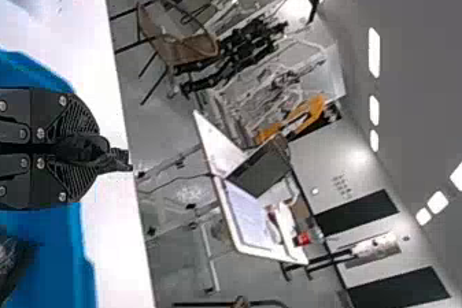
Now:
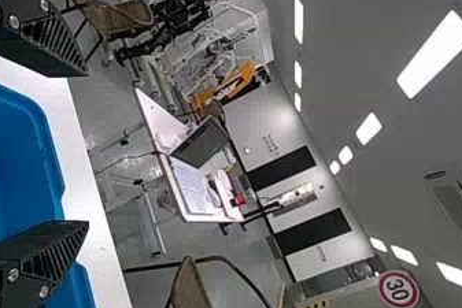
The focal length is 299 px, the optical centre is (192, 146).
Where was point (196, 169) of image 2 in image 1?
[254, 198]
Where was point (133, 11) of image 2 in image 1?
[198, 44]
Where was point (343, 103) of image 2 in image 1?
[431, 141]
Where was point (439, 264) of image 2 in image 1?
out of view
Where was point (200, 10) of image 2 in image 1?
[266, 43]
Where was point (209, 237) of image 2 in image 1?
[269, 280]
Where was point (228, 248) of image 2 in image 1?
[291, 297]
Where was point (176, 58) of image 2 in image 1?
[241, 92]
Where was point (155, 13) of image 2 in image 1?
[221, 47]
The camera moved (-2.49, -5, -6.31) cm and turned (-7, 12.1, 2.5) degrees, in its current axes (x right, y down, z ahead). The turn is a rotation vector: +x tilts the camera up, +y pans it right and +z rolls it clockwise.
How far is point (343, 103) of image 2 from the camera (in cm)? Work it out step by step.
Same point in image 1: (431, 141)
Lens distortion: small
Without the rotation = (431, 141) rotated by (7, -12.1, -2.5) degrees = (342, 99)
Disparity in y = 99 − 103 = -4 px, too small to triangulate
Estimated depth ≈ 544.3 cm
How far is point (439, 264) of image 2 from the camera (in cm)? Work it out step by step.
Same point in image 1: out of view, so can't triangulate
Estimated depth ≈ 463.9 cm
